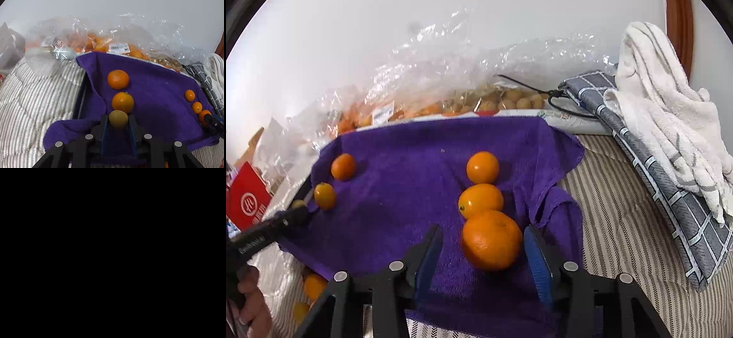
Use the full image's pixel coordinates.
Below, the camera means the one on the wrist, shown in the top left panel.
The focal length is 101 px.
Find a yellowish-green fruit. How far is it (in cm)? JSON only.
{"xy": [118, 119], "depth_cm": 10.8}
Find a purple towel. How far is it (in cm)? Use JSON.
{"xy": [158, 91], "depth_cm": 22.2}
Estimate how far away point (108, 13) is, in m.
0.258
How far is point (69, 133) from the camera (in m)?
0.085
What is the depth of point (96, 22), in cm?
26.7
